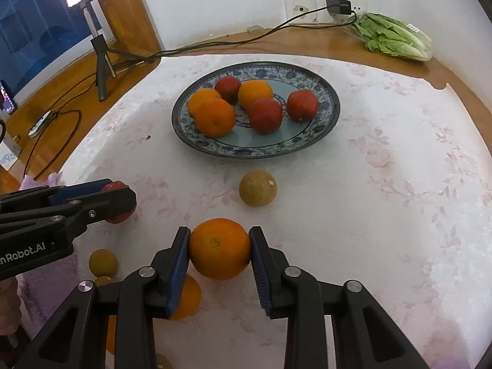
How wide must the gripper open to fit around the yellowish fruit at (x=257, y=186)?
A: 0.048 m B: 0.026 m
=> B: 0.026 m
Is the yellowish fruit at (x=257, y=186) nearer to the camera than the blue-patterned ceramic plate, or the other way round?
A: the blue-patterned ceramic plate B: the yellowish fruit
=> B: the yellowish fruit
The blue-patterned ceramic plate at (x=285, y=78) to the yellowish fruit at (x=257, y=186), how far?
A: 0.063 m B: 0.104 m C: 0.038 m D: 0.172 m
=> D: 0.172 m
